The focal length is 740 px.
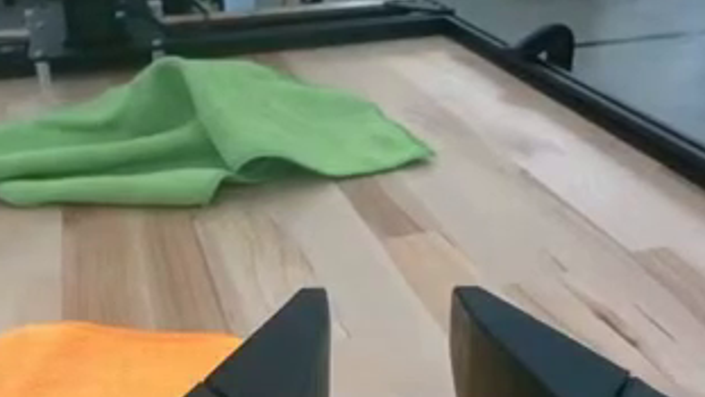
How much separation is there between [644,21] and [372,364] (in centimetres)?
418.2

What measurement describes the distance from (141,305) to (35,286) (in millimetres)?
62

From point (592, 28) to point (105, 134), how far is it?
379.7 cm

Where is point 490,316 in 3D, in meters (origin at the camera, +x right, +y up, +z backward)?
(0.017, -0.015, -0.094)

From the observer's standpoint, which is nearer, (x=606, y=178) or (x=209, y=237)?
(x=209, y=237)

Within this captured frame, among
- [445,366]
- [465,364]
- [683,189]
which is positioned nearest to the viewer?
[465,364]

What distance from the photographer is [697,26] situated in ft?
13.057

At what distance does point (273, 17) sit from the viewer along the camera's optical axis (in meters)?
0.798

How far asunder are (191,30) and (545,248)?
485 millimetres

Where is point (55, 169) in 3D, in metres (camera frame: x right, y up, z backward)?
(-0.200, 0.020, -0.483)

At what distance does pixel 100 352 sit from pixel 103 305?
51mm

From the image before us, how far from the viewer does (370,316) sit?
1.192ft

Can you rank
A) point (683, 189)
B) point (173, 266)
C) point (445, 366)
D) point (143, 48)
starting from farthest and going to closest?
point (143, 48) > point (683, 189) > point (173, 266) > point (445, 366)

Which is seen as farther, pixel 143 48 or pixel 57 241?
pixel 143 48

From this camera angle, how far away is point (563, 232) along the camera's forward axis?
17.23 inches

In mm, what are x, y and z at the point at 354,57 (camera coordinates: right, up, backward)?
(1, 141, -733)

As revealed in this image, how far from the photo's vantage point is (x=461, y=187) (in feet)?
1.593

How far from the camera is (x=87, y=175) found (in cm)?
49.2

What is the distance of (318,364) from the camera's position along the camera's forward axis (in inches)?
3.24

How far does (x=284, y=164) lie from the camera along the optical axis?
0.512 meters

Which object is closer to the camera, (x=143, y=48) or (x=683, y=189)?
(x=683, y=189)

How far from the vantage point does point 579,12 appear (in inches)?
164.77

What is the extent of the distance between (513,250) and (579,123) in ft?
0.673
